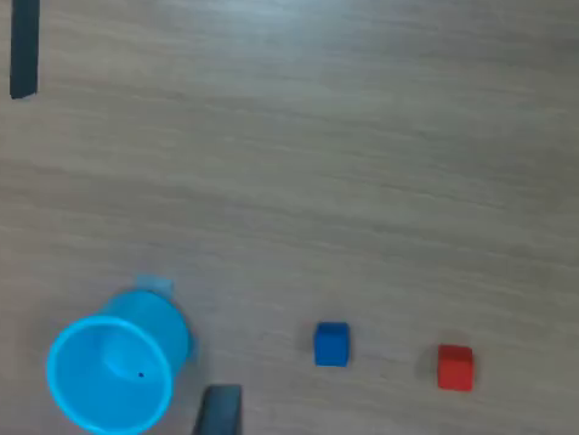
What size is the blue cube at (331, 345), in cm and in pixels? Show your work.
True size ≈ 3.4 cm
Endpoints: (331, 322), (331, 366)
Size in the image = 366 - 322 = 44 px
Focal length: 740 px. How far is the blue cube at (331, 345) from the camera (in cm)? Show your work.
Distance from the camera = focal length · true size / size in the image = 740 · 3.4 / 44 = 57.2 cm
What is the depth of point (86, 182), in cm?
61.6
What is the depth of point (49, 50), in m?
0.598
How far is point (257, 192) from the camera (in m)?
0.596
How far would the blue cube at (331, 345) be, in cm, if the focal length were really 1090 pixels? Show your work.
Distance from the camera = focal length · true size / size in the image = 1090 · 3.4 / 44 = 84.2 cm
